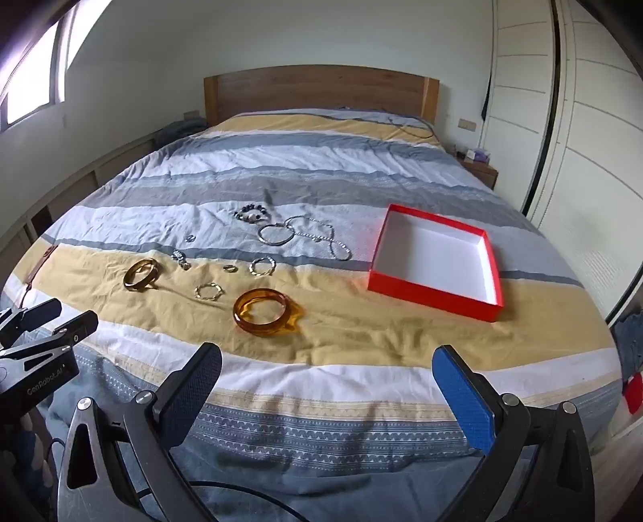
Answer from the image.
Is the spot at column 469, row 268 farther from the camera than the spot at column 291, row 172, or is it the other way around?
the spot at column 291, row 172
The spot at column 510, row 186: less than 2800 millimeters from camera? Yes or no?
yes
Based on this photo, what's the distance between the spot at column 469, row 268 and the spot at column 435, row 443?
307 millimeters
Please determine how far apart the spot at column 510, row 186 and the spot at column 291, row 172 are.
1559 millimeters
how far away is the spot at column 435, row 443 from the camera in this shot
181 millimeters
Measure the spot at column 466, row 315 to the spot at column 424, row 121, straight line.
1662 millimeters
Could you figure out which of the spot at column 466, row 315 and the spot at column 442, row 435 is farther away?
the spot at column 466, row 315
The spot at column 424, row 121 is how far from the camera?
1414 millimeters
